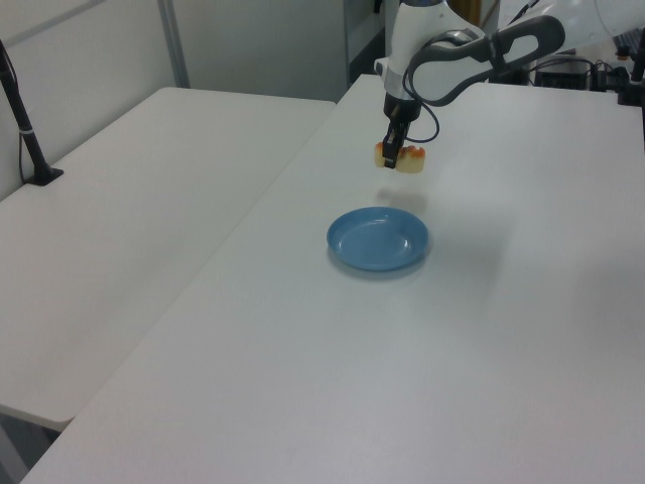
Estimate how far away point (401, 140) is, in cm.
125.8
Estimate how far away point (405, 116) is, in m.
1.21
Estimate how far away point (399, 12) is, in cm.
108.7
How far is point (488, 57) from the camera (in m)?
0.96
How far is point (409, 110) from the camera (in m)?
1.20
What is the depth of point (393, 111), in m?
1.21
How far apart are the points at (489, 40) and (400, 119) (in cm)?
28.7
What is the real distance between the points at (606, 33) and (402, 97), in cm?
37.3
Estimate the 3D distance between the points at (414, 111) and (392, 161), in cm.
13.2
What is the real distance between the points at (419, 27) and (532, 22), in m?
0.22
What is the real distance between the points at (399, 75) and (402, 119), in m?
0.10
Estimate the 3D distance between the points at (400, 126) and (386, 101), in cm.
5.7
